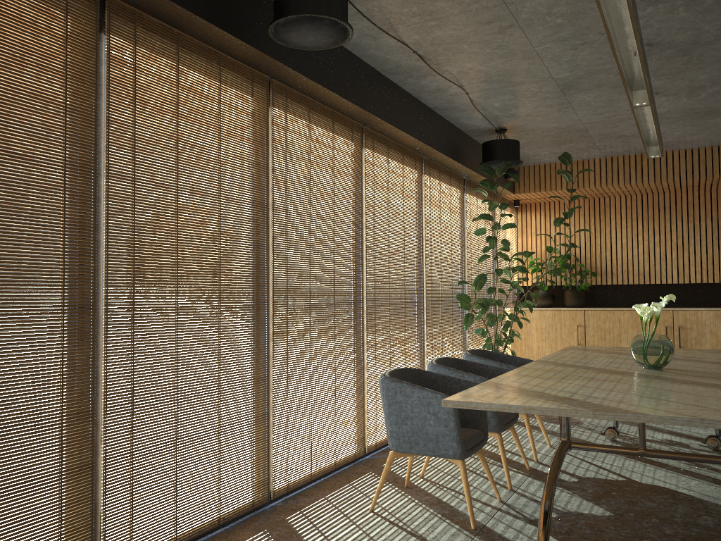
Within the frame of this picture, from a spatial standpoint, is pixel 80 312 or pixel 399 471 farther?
pixel 399 471

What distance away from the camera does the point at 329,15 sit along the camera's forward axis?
356 cm

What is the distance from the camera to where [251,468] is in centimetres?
423

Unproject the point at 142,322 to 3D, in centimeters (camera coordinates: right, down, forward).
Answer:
(-120, 28, 343)

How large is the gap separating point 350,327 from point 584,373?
7.21 feet

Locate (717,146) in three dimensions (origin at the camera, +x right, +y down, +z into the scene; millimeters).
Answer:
(4865, -1686, 8518)

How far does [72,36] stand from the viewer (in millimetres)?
3088

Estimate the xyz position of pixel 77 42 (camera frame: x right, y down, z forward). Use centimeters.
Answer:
(-141, -114, 312)

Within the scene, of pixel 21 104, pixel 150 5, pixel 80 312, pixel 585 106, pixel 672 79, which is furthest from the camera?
pixel 585 106

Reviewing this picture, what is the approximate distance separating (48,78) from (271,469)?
114 inches

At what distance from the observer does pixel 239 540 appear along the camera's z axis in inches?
149

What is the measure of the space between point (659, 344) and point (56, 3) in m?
4.29

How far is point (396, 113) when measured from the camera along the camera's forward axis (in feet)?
19.4

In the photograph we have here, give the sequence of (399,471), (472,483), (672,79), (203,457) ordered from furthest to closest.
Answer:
(672,79) > (399,471) > (472,483) > (203,457)

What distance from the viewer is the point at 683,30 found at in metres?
4.80

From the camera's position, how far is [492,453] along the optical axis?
5.84 m

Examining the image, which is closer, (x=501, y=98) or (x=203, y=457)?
(x=203, y=457)

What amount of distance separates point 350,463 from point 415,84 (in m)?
3.56

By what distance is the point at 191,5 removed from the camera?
349cm

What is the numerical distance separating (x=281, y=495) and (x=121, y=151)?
2.65 meters

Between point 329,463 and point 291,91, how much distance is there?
299 centimetres

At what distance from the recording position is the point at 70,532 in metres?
3.13

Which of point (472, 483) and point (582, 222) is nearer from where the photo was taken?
point (472, 483)
